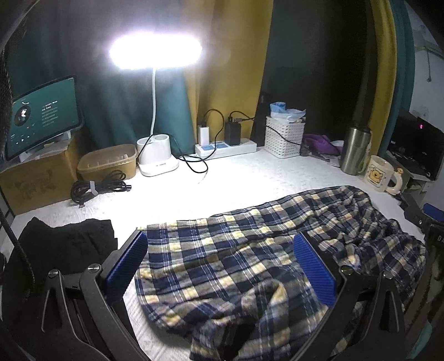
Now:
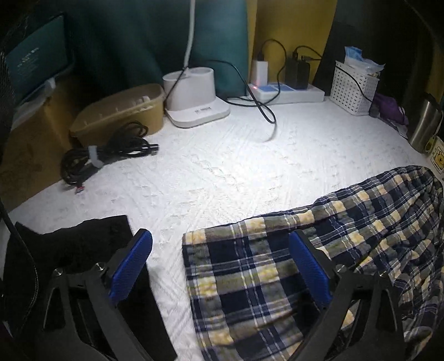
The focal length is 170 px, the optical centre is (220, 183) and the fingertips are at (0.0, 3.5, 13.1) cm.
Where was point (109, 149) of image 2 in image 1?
[102, 184]
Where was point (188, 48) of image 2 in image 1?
[153, 122]
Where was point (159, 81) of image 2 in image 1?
[134, 143]
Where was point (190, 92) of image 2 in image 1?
[153, 152]
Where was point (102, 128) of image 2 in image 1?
[99, 171]
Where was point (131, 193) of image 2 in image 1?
[114, 210]
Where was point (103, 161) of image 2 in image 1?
[98, 191]
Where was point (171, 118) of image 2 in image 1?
[141, 169]
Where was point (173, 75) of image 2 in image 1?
[143, 140]
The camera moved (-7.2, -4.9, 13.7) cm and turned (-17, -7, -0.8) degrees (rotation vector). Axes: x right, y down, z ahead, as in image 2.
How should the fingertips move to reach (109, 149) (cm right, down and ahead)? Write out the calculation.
In image 1: (102, 184)
Lens distortion: too large to triangulate
Estimated depth ≈ 19.2 cm
Right of the camera ≈ -15.1 cm
Down from the camera ≈ -4.6 cm
Offset = (right, down, depth) - fingertips = (-15.1, -4.6, 19.2) - (0.0, 3.5, 13.1) = (-15.1, -8.1, 6.1) cm
Between the fingers? no
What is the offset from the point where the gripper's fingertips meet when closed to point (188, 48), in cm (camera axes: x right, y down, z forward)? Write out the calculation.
In image 1: (153, 122)
Lens distortion: too large to triangulate
Estimated depth ≈ 20.9 cm
Right of the camera ≈ -5.2 cm
Down from the camera ≈ -21.9 cm
Offset = (right, down, depth) - fingertips = (-5.2, -21.9, 20.9) - (0.0, 3.5, 13.1) = (-5.2, -25.4, 7.8) cm
Between the fingers? no
